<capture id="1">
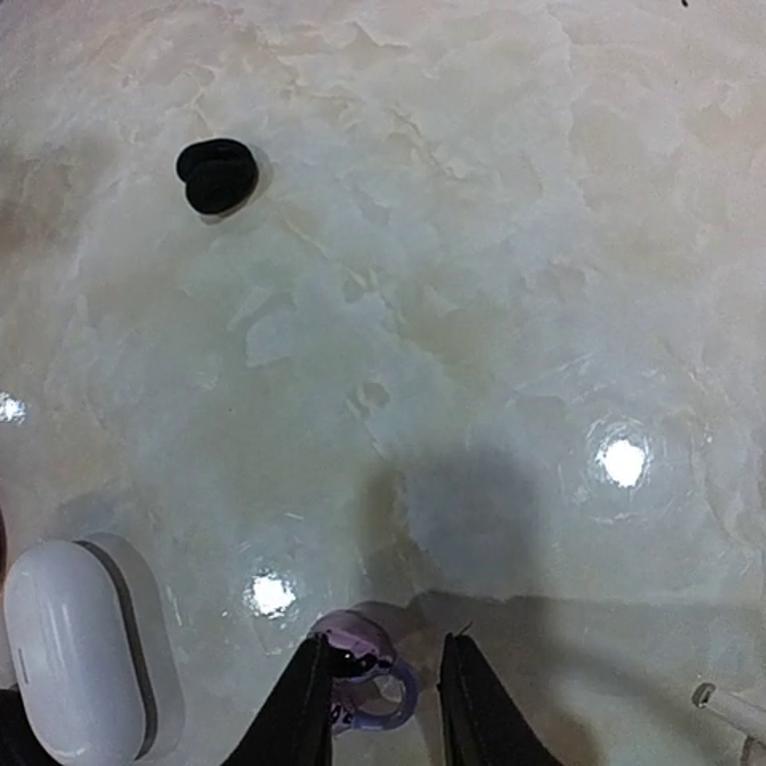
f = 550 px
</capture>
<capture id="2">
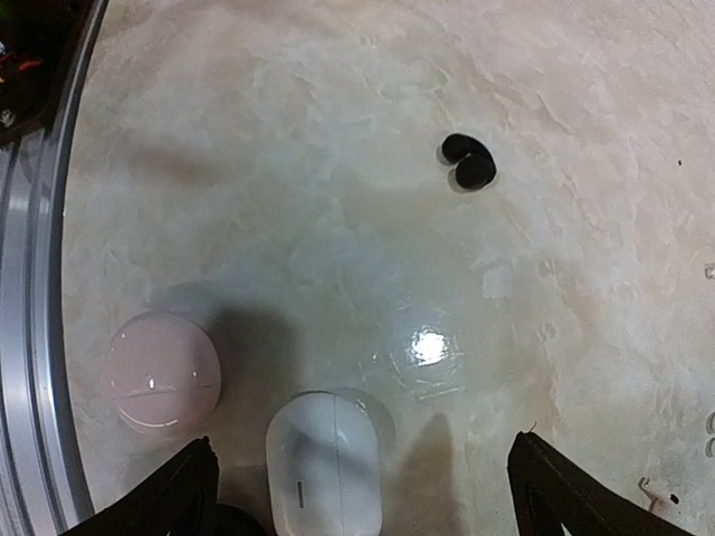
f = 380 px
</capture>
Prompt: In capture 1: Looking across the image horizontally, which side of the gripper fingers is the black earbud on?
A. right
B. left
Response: B. left

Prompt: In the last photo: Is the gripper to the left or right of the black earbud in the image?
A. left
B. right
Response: A. left

